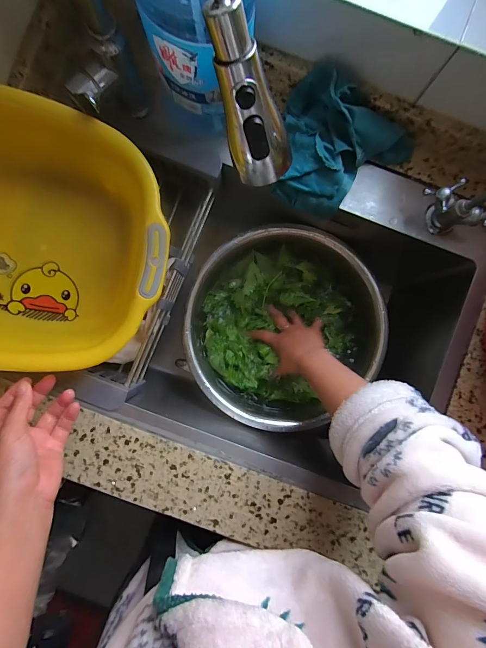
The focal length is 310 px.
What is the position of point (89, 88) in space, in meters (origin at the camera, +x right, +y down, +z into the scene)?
(-0.173, -0.266, 0.355)

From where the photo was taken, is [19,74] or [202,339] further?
[202,339]

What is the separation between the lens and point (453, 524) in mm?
198

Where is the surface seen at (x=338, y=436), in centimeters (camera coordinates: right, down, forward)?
(9.9, 11.7, 32.6)

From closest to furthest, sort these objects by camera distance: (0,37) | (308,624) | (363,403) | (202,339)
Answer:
(308,624) < (363,403) < (0,37) < (202,339)

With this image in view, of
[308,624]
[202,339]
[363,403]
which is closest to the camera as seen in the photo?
[308,624]

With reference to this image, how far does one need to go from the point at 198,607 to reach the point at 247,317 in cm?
43.2

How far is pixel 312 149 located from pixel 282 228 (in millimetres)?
132

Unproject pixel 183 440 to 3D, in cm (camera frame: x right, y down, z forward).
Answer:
(-7.9, 15.4, 41.5)

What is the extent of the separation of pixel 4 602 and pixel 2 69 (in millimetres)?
544

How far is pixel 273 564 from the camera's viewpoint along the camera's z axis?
0.291m

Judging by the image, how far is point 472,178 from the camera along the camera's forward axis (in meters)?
0.437

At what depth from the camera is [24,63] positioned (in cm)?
38.5

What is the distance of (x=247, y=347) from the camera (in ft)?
1.885

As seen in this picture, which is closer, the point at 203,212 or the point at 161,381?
the point at 203,212

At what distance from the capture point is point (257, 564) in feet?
0.937

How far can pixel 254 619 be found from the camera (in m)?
0.170

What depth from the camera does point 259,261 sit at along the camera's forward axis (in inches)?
21.83

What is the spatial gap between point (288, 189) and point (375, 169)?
128 millimetres

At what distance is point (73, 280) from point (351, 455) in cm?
41.5

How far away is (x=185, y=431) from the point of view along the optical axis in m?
0.416

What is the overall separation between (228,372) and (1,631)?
0.381 metres

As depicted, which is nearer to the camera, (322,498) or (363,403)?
(363,403)
